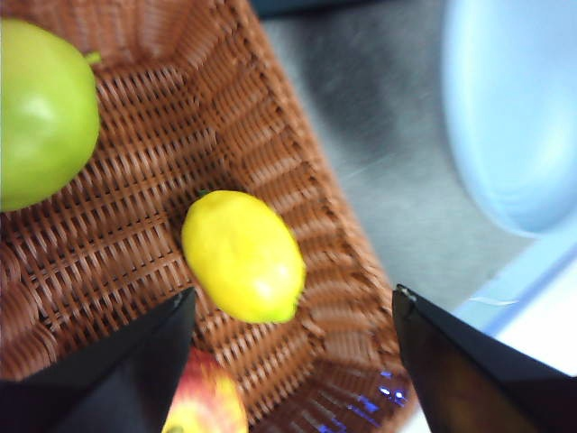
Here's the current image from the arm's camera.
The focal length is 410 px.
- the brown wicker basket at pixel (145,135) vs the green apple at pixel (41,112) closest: The green apple.
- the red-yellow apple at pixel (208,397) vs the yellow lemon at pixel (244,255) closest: The red-yellow apple.
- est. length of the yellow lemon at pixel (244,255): 8.0cm.
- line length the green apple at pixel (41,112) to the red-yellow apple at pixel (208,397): 13.6cm.
